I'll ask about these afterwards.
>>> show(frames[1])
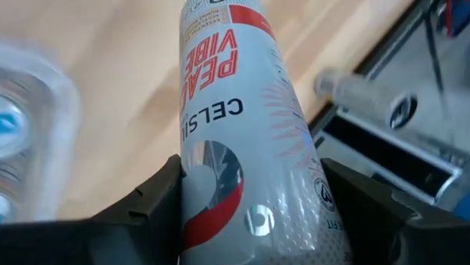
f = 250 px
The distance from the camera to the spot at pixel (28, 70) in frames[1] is 0.262 m.
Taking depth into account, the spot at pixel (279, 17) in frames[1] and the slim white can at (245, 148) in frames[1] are 0.348 m apart.
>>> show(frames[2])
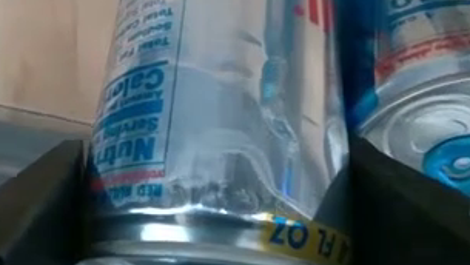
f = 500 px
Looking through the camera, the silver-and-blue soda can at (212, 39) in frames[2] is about 0.087 m away.
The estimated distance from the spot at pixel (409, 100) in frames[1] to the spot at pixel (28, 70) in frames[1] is 0.478 m.
